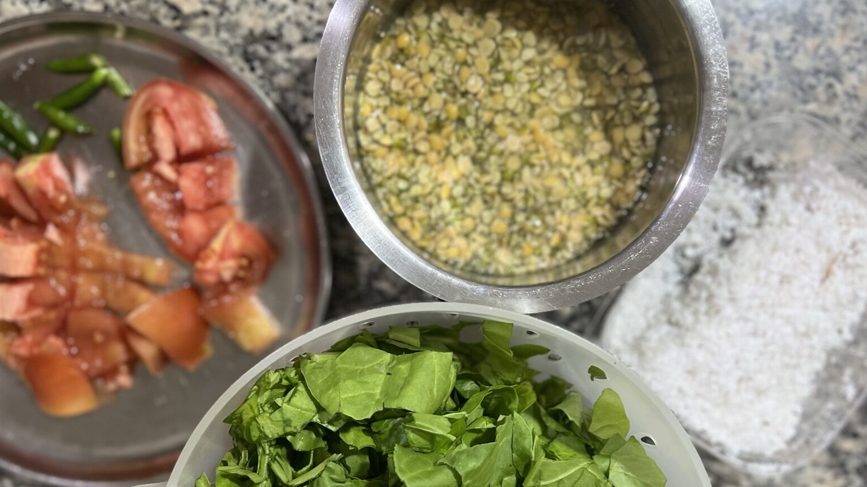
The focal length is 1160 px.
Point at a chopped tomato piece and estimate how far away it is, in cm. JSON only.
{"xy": [170, 125], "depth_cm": 52.5}
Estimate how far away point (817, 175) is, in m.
0.54
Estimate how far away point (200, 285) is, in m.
0.54
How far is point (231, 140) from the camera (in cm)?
53.4
